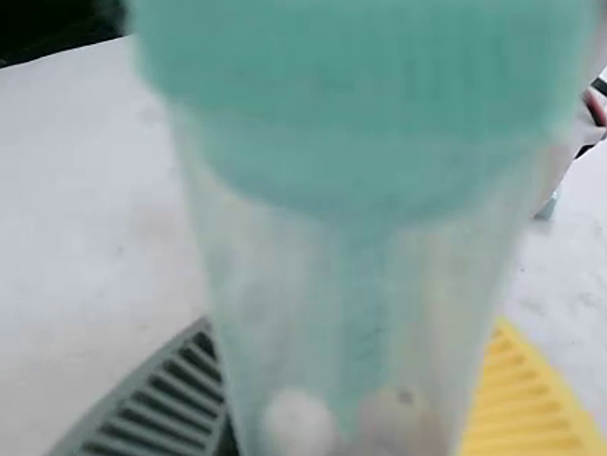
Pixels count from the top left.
The distance of the surface at x=101, y=44 from the surface at x=75, y=366 is about 26.0 cm.
The depth of the surface at x=530, y=267 is 29.4 cm.
The distance from the camera to the surface at x=100, y=152 comes out to 36.2 cm.
